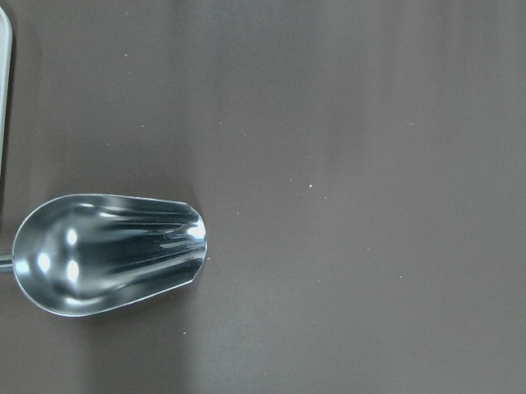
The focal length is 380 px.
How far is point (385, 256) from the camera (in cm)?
35.6
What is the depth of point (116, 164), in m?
0.340
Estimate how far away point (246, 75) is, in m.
0.344
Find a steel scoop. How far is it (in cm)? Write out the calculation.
Location: (107, 253)
Opposite edges: (109, 194), (109, 310)
Apparent span = 310 - 194 = 116 px
Actual span ≈ 9.5 cm
Distance = focal length × actual span / apparent span = 380 × 9.5 / 116 = 31.1 cm
